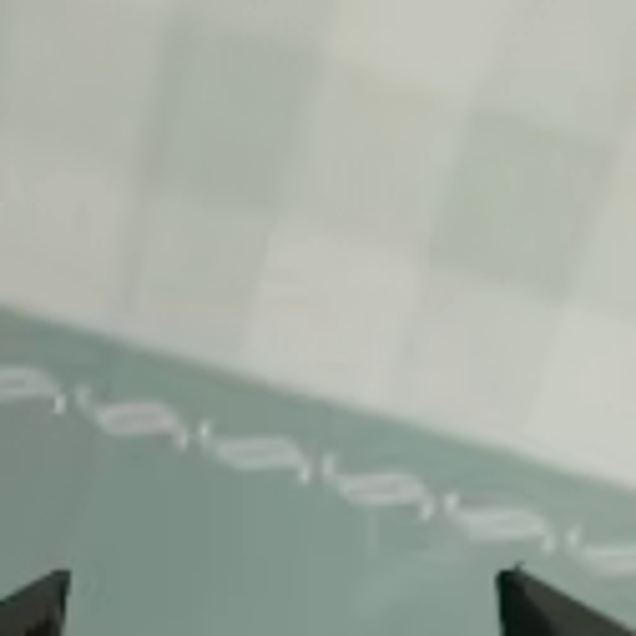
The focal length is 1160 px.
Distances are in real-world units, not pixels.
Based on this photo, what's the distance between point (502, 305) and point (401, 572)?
8.3 cm
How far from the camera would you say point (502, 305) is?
I'd estimate 32.0 cm.
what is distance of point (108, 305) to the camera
32.3 cm.
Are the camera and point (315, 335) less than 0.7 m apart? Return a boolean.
true
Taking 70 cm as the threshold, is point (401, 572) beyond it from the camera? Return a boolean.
false
